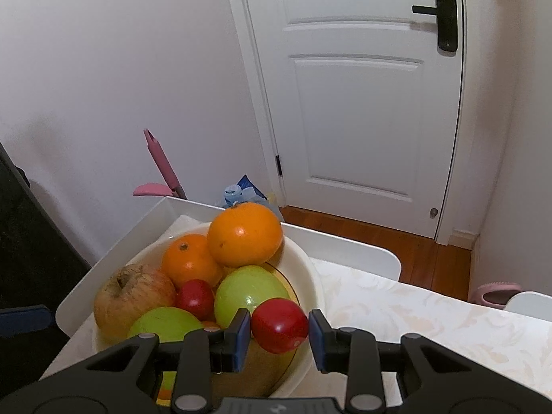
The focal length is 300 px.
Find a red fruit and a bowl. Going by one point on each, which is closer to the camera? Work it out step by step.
Red fruit: at (278, 323), depth: about 13.6 cm
Bowl: at (268, 374), depth: about 18.1 cm
Comparison: 13.6 < 18.1
Closer: red fruit
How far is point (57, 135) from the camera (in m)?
0.53
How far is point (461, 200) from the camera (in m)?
1.02
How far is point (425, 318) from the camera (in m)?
0.22
